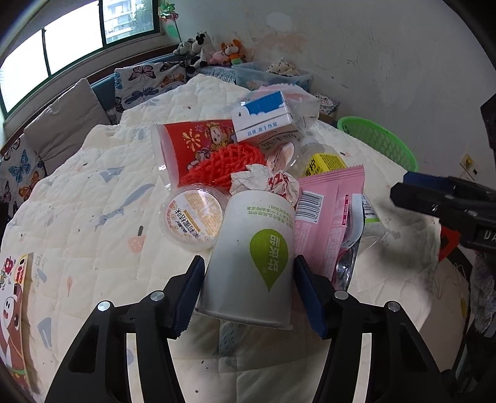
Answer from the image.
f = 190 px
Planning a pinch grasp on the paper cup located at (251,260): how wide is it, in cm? Probably around 4.7 cm.
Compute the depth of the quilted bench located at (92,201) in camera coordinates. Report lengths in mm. I'd estimate 219 mm.
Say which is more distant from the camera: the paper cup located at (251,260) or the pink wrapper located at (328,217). The pink wrapper is the farther one.
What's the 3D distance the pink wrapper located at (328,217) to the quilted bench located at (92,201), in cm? Around 30.9 cm.
